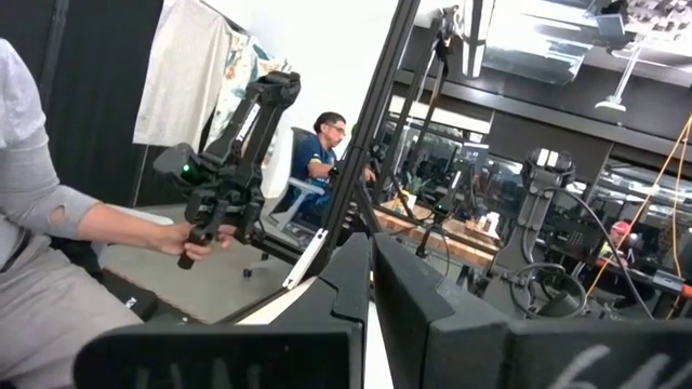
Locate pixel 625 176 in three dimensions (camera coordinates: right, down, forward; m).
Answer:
(2.923, -0.166, 3.595)

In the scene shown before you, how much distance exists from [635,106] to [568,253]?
63.07 inches

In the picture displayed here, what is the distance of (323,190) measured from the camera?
218.8 centimetres

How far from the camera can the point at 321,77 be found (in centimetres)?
359.5

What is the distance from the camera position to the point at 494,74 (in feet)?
12.656

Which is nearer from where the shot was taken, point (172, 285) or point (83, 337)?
point (83, 337)

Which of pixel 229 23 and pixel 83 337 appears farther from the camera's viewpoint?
pixel 229 23

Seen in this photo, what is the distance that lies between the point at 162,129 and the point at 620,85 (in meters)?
4.248

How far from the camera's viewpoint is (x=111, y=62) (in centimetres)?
220.6

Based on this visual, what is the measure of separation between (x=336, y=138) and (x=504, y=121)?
241.4 cm

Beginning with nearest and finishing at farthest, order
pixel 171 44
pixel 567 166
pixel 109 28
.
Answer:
pixel 567 166, pixel 109 28, pixel 171 44

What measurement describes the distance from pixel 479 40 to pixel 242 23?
2.197 meters

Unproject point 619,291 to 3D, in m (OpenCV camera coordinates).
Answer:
(2.728, 0.976, 3.434)

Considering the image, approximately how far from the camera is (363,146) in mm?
734

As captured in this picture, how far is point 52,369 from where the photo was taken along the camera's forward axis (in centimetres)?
42.6

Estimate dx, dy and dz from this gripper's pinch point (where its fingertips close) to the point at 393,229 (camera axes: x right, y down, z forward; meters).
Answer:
(0.231, 0.161, 1.607)

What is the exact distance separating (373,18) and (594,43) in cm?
200.1

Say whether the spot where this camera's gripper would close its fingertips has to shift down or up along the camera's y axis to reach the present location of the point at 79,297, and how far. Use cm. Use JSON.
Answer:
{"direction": "down", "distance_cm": 12.8}

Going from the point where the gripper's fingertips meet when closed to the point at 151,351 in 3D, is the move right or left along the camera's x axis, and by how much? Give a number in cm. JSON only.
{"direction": "left", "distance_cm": 2.9}

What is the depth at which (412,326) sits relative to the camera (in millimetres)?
69

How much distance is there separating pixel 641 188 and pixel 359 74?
3.121 meters

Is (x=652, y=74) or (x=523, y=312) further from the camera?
(x=652, y=74)

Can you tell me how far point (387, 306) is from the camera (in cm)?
8.7

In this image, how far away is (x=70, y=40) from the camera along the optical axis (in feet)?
6.401

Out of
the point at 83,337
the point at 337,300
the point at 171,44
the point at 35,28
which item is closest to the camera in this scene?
the point at 337,300

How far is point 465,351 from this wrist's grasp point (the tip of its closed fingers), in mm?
62

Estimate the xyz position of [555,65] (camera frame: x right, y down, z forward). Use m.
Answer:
(2.174, -1.307, 3.567)
